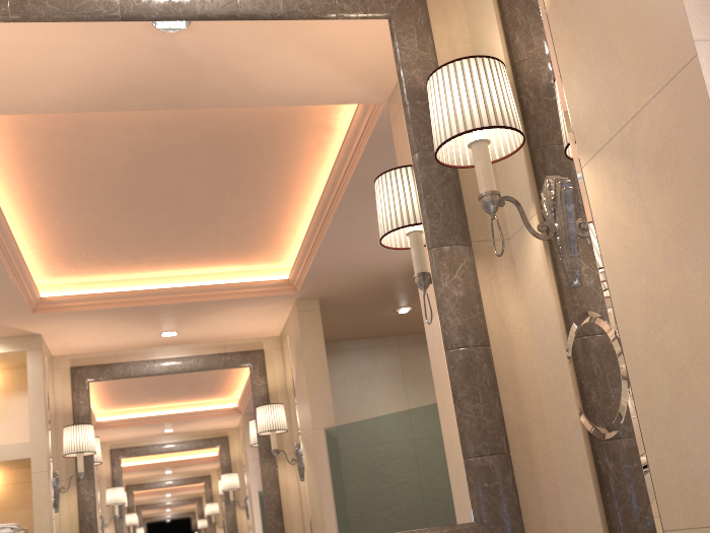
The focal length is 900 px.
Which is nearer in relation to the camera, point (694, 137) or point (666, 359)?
point (694, 137)

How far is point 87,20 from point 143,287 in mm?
601

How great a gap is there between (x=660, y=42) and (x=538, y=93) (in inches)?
16.6

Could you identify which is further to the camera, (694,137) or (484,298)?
(484,298)

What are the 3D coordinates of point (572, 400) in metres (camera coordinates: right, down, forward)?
(0.42, 0.26, 1.72)

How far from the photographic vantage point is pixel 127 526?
5.27 ft

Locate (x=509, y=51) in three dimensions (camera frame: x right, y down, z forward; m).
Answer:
(0.32, -0.45, 1.89)

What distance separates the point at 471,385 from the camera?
180cm

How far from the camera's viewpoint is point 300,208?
73.7 inches

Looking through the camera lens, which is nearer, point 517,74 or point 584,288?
point 584,288

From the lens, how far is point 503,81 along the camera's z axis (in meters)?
1.70

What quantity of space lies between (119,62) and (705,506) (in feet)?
4.61

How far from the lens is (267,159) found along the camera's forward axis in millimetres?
1893

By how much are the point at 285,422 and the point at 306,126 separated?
64 centimetres

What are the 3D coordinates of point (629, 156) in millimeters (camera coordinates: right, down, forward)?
(447, -178, 1470)

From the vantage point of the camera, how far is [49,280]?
5.65 feet

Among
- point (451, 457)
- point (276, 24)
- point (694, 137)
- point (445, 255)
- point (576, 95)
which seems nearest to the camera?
point (694, 137)

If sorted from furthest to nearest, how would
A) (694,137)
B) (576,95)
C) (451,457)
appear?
1. (451,457)
2. (576,95)
3. (694,137)

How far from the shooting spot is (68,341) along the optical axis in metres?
1.69

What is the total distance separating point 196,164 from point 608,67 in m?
0.83

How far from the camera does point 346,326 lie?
1.81m

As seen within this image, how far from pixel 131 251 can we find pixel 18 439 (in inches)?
16.2

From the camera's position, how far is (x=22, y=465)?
5.26 feet
